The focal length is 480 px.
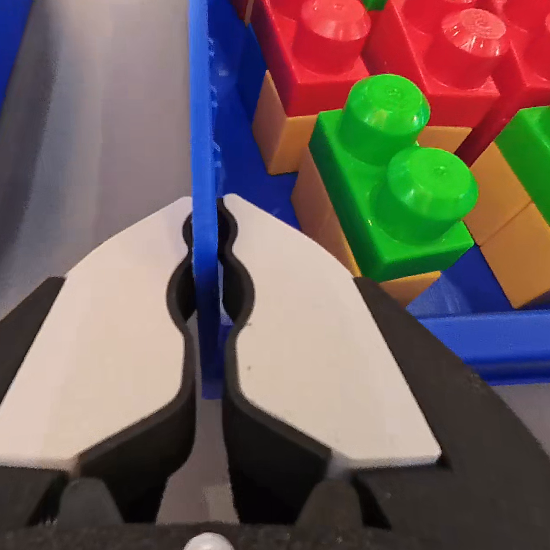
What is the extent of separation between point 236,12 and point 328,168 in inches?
6.19

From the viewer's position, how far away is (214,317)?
117 mm

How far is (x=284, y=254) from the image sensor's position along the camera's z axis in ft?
0.336

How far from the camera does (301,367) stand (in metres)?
0.078

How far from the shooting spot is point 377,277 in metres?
0.162

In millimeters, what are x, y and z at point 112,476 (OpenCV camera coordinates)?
(-23, 28, 66)

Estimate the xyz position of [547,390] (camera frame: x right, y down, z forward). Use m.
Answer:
(0.112, 0.047, 0.221)

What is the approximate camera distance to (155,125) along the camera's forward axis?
0.244 metres

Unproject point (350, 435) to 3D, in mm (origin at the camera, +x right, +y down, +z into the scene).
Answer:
(10, 22, 69)

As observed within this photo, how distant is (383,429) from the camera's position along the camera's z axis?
71mm

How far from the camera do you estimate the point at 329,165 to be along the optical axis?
0.170 m

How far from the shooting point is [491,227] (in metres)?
0.222

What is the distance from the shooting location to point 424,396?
0.250ft
